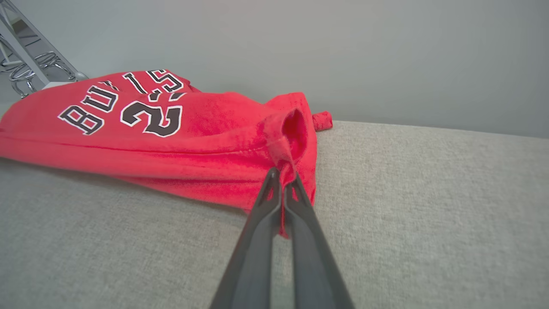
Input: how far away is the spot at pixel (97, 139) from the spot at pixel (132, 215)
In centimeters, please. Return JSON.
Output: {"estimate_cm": 8.0}
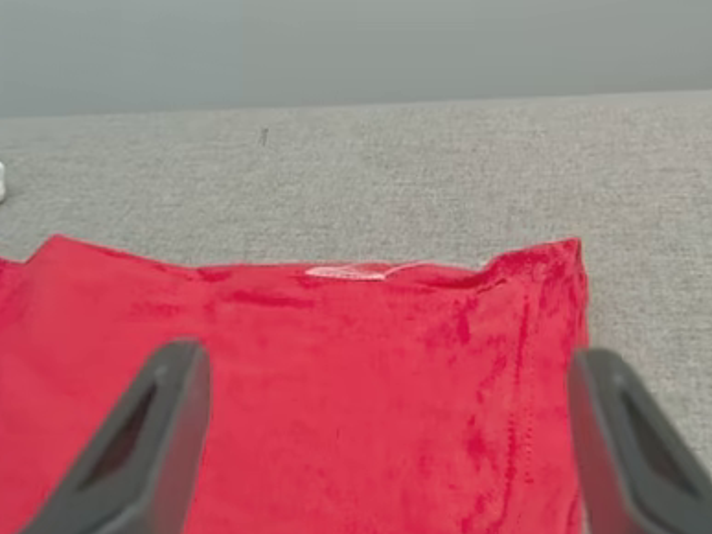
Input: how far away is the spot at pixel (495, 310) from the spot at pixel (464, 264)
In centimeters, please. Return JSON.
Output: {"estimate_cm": 3.2}
